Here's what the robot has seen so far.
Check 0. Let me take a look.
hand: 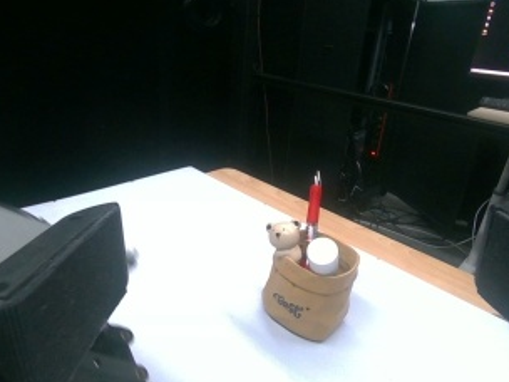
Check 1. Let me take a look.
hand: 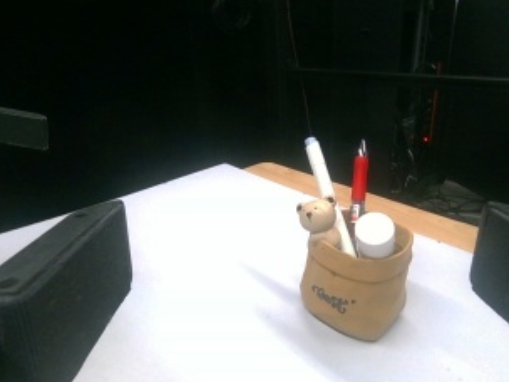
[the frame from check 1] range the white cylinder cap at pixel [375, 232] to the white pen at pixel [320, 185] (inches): 3.1
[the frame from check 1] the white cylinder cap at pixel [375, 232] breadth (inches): 1.0
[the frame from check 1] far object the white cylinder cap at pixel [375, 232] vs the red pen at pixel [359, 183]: red pen
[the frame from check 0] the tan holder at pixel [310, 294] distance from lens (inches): 12.3
